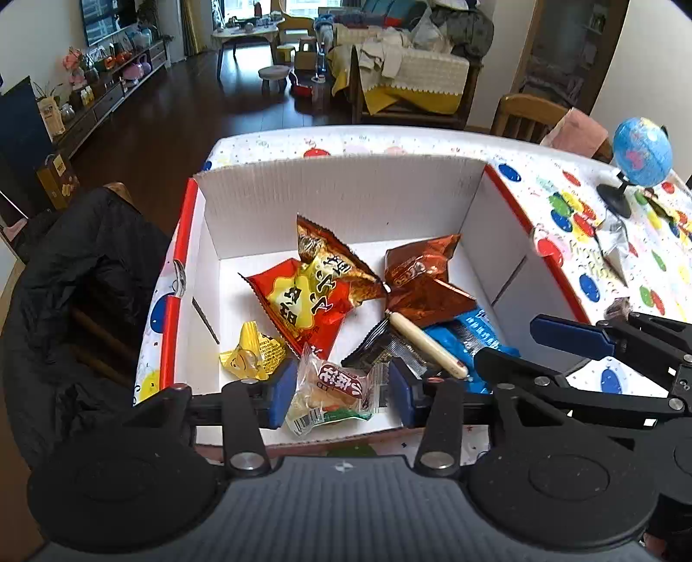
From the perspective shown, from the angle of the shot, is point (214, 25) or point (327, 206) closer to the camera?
point (327, 206)

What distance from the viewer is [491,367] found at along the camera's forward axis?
0.15 m

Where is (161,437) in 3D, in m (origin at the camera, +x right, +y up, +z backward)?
(-0.042, -0.034, -0.060)

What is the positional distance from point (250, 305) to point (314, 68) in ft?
9.12

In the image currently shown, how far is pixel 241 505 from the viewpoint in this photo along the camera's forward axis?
0.05 meters

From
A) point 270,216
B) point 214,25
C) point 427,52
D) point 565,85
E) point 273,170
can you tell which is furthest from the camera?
point 214,25

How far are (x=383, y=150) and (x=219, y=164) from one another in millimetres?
247

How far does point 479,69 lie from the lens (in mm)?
1585

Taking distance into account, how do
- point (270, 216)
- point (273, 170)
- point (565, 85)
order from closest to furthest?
point (273, 170) < point (270, 216) < point (565, 85)

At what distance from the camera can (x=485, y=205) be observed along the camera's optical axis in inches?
11.63

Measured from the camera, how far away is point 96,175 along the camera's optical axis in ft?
5.22

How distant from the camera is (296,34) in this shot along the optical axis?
328.6cm

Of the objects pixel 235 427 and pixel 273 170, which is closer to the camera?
pixel 235 427

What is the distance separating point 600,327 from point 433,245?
161 millimetres

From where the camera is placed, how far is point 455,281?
32.5cm

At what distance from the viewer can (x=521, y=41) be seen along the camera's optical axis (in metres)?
1.41

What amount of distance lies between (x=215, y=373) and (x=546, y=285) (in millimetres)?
275

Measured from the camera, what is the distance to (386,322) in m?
0.26

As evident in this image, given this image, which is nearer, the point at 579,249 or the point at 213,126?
the point at 579,249

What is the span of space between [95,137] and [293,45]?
2.52 metres

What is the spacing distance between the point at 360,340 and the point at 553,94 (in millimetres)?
3628

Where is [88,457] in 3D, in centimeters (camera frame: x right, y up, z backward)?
(-5.6, -3.7, -4.7)

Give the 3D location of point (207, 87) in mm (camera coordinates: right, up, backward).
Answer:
(-1255, 1859, -2391)
